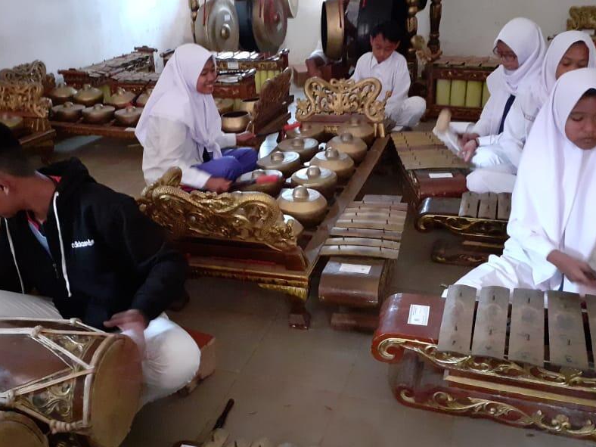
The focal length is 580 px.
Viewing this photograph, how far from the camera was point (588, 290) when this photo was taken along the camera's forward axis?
1949 mm

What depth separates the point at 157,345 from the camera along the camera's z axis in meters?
1.75

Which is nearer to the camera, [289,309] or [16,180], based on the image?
[16,180]

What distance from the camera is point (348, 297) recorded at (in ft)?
7.18

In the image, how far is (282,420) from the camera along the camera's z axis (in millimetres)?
1932

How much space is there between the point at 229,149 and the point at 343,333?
1.45m

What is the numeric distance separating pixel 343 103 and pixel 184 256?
184cm

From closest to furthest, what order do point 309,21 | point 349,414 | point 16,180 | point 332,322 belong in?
point 16,180
point 349,414
point 332,322
point 309,21

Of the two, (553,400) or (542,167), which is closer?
(553,400)

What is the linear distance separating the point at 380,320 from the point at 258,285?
681 millimetres

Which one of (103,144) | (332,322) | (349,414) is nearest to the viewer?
(349,414)

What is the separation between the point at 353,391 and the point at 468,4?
5.87 m

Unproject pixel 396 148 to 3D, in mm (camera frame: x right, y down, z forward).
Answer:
(591, -451, 3489)

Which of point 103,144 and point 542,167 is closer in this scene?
point 542,167

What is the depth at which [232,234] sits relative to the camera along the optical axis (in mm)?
2333

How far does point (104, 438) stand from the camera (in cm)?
136

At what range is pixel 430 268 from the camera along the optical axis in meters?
2.84

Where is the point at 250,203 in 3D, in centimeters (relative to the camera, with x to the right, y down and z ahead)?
(-18, -8, 221)

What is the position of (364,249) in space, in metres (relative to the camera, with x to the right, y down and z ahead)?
(0.26, 0.10, 2.30)

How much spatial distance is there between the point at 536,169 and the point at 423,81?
360 cm

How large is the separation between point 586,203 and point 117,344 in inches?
63.5

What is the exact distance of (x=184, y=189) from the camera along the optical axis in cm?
270

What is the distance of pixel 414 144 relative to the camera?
3.50 m
